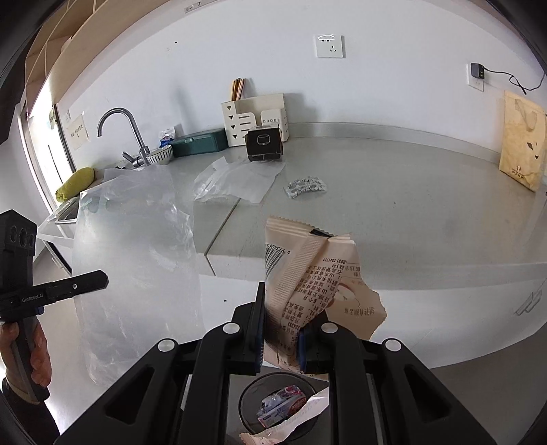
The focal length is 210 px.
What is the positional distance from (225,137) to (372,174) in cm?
51.1

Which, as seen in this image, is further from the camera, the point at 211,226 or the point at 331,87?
the point at 331,87

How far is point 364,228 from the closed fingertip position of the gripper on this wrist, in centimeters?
20.1

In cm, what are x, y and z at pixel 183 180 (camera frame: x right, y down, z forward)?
(-25.0, -14.8, 52.2)

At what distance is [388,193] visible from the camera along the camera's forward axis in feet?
1.125

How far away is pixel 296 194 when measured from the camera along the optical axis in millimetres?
365

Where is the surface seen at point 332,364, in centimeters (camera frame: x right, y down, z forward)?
(2.0, 4.6, 6.3)

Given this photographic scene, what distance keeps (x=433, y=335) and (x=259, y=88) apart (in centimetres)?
90.9

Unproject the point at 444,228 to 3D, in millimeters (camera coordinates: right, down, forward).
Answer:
(266, -11, 254)

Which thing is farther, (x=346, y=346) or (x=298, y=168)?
(x=298, y=168)

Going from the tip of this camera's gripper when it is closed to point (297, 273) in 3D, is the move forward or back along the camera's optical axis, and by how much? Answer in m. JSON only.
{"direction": "back", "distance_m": 0.039}

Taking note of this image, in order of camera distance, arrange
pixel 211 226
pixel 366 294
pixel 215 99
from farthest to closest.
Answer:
pixel 215 99 > pixel 211 226 > pixel 366 294

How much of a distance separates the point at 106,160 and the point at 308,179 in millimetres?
1268

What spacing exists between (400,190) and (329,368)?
15.10 inches

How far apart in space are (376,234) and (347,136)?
0.530 meters

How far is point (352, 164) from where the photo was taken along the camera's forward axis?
0.457 metres

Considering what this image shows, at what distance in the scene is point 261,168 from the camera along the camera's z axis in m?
0.463

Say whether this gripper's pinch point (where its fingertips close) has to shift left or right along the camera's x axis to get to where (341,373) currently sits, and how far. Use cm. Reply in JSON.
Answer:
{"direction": "right", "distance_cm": 2.0}

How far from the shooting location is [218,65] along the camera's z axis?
0.563 metres

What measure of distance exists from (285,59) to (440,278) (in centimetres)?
73.8

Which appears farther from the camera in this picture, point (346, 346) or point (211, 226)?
point (211, 226)

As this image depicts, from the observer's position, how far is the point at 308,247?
0.308ft

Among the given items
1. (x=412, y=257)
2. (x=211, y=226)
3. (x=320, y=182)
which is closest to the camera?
(x=412, y=257)

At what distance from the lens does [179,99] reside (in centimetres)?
66.9

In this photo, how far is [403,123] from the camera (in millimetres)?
570

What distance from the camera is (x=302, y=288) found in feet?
0.283

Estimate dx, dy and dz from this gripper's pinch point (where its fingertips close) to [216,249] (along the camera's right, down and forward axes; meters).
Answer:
(-0.083, -0.017, 0.157)
